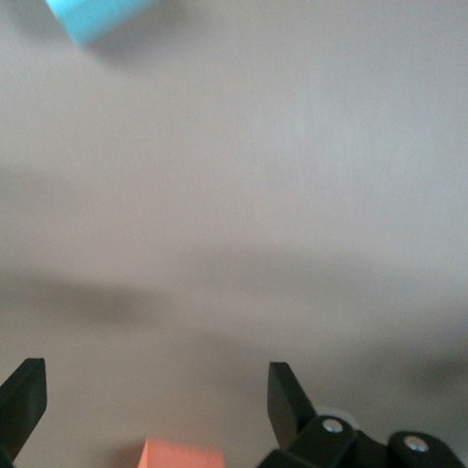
Looking at the image, the light-blue block at (x=86, y=19) is positioned relative to the orange block at (x=160, y=453) in this vertical direction: up.
If the light-blue block at (x=86, y=19) were picked up and set down at the orange block at (x=160, y=453), it would have traveled across the image to the right.
